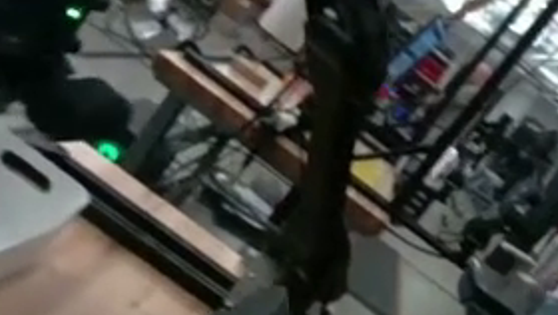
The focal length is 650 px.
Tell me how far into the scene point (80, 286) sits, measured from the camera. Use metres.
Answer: 0.671 metres, roughly.
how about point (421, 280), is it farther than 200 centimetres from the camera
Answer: Yes
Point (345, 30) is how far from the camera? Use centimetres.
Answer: About 58.0 centimetres from the camera.
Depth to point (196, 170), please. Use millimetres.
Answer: Around 2773 millimetres.
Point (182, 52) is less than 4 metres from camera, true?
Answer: Yes
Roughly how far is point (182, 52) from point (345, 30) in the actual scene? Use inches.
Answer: I get 54.4 inches.
